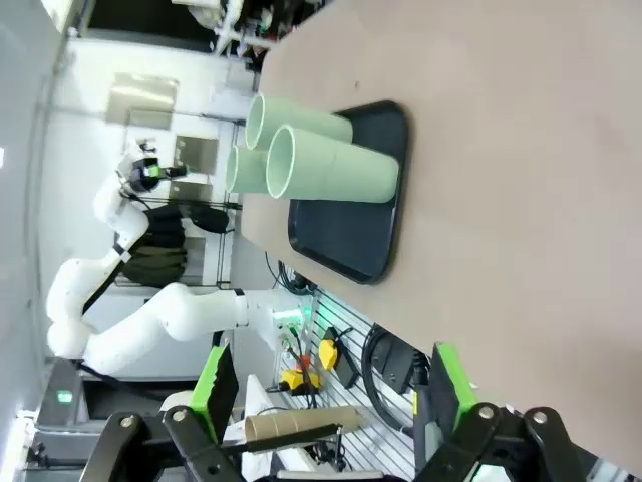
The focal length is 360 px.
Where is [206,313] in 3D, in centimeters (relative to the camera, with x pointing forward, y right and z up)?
(87.2, -29.9, -15.7)

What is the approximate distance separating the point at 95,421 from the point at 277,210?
4798 mm

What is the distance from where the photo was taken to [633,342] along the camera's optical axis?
0.672ft

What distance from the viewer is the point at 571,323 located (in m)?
0.259

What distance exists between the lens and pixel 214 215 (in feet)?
13.212

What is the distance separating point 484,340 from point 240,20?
3088 mm

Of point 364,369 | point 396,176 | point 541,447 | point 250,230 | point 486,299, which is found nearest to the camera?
point 541,447

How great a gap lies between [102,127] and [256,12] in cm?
221.0

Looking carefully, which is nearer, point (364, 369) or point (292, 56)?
point (364, 369)

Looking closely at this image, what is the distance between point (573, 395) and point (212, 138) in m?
4.384

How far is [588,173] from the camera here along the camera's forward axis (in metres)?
0.249

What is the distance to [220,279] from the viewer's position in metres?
4.446

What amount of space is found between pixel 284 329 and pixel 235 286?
3.432 m

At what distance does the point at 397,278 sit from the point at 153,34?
4528 millimetres

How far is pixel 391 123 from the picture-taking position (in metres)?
0.481

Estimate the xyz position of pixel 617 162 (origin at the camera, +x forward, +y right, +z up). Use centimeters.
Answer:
(22.3, 23.9, 7.3)

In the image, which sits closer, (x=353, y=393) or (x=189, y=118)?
(x=353, y=393)

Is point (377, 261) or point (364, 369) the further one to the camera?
point (364, 369)

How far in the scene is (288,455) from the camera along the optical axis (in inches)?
33.38

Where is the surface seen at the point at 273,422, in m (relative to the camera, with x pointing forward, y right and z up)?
(0.693, -0.108, -0.354)

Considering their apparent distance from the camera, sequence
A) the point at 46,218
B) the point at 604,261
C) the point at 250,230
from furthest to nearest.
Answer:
1. the point at 46,218
2. the point at 250,230
3. the point at 604,261

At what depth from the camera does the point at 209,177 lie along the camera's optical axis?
4.156 meters

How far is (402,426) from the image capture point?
0.641 meters
